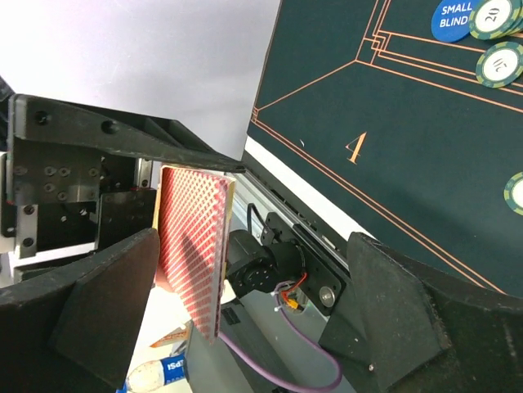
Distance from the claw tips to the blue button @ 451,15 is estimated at 32.9 cm.
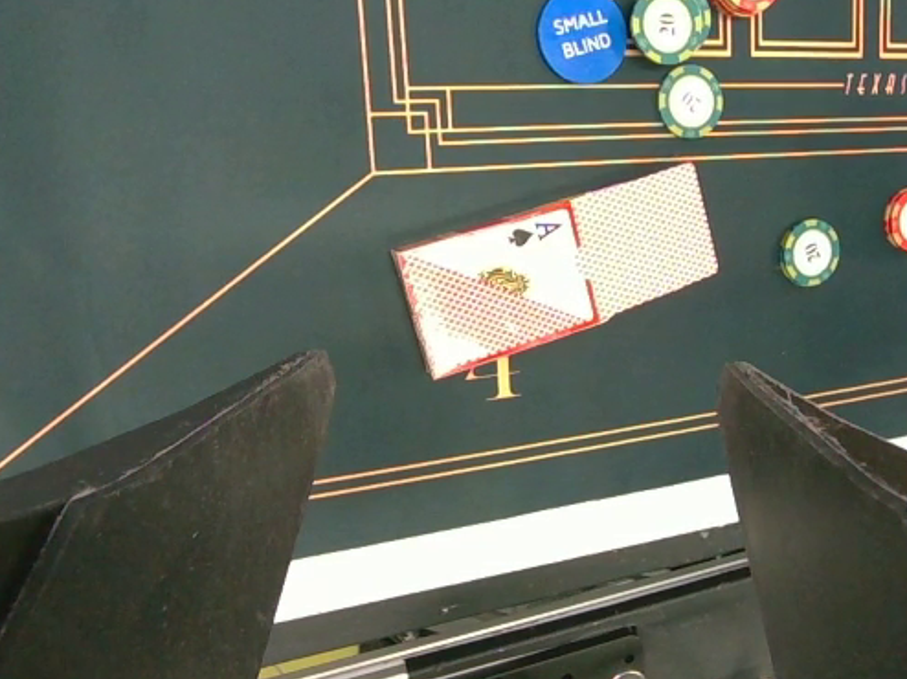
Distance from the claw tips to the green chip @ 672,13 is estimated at 28.2 cm.
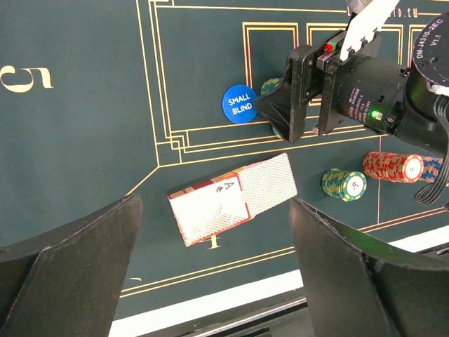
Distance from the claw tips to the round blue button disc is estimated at 22.4 cm.
